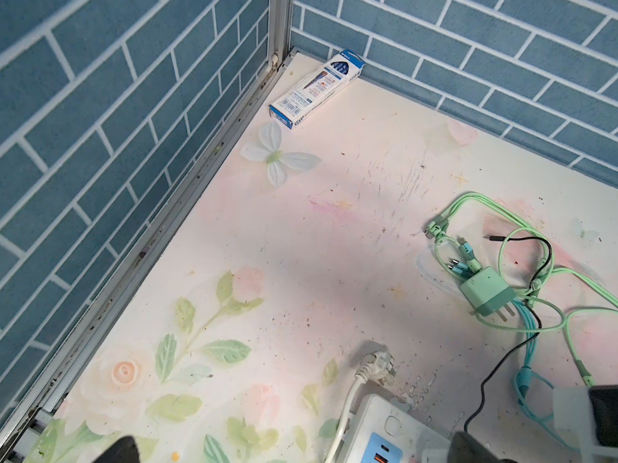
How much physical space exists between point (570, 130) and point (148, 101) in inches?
25.23

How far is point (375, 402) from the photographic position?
0.31m

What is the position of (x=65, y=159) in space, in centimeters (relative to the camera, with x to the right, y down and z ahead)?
(-22.0, -5.9, 27.8)

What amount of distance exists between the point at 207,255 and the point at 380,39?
17.81 inches

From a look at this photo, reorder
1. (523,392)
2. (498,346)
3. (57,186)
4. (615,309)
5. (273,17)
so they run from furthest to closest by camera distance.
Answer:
(273,17) → (615,309) → (498,346) → (523,392) → (57,186)

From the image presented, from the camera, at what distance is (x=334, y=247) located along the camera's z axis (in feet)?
1.39

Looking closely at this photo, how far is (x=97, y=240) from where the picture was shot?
1.168ft

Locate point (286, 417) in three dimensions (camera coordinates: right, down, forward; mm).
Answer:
(-25, 188, 318)

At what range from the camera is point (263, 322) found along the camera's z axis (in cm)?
36.2

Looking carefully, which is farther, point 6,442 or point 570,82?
point 570,82

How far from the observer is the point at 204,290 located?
36.9 cm

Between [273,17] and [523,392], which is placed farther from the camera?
[273,17]

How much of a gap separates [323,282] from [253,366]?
0.419 feet

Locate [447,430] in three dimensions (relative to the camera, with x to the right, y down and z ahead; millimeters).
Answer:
(153, 207, 338)

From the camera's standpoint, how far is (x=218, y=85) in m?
0.50

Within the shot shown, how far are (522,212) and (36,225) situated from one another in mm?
615

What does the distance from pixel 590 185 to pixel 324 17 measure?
51.4 cm

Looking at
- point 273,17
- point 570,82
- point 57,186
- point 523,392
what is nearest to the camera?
point 57,186

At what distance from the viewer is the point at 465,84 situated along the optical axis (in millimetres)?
575

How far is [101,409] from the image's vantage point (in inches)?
11.61

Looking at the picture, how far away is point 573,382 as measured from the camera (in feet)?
1.27

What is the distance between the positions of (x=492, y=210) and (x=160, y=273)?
0.48m

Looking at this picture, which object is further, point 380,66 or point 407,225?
point 380,66
